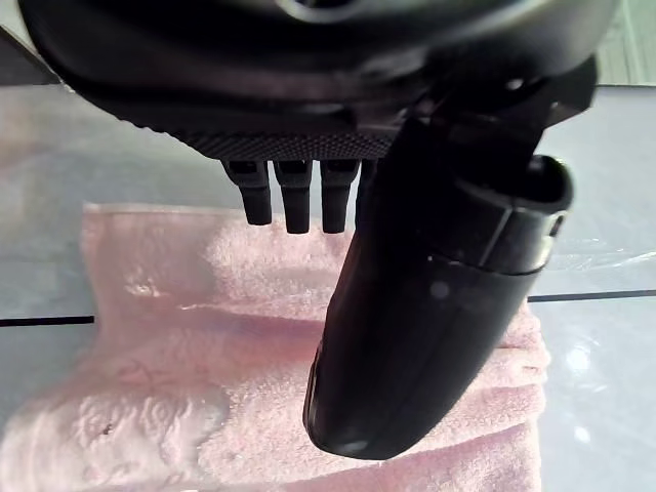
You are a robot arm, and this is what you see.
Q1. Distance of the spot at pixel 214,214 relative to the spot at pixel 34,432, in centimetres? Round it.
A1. around 14 cm

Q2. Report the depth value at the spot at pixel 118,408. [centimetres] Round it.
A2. around 15 cm

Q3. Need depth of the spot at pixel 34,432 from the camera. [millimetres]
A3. around 141 mm

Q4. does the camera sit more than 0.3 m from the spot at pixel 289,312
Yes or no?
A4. no

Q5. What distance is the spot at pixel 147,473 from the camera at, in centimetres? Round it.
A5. around 16 cm

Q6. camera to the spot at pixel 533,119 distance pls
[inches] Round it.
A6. around 2 in

